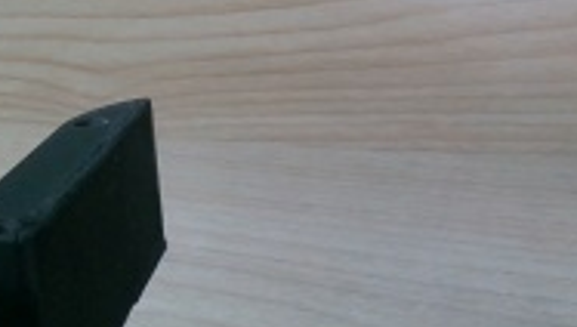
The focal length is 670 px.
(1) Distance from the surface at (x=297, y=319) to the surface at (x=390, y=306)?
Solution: 0.019 m
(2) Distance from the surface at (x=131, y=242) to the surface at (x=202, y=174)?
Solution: 0.072 m
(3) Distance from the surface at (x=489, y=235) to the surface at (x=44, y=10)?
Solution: 0.138 m
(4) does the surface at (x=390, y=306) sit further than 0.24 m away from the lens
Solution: Nope
